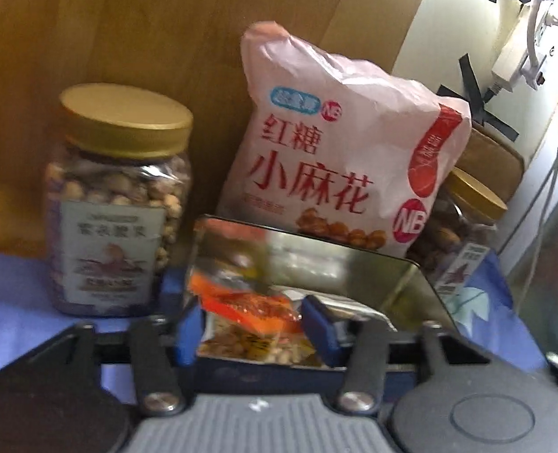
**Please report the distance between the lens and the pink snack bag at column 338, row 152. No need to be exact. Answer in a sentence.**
The distance from the camera to the pink snack bag at column 338, row 152 is 24 cm.

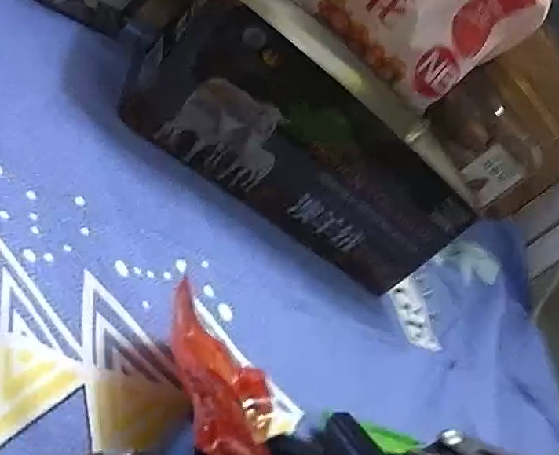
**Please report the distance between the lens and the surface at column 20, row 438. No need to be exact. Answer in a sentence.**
The distance from the camera to the surface at column 20, row 438 is 13 cm.

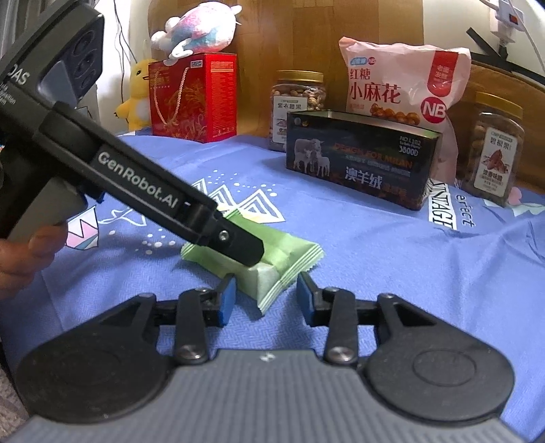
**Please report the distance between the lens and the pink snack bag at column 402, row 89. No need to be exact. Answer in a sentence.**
The distance from the camera to the pink snack bag at column 402, row 89 is 31 cm.

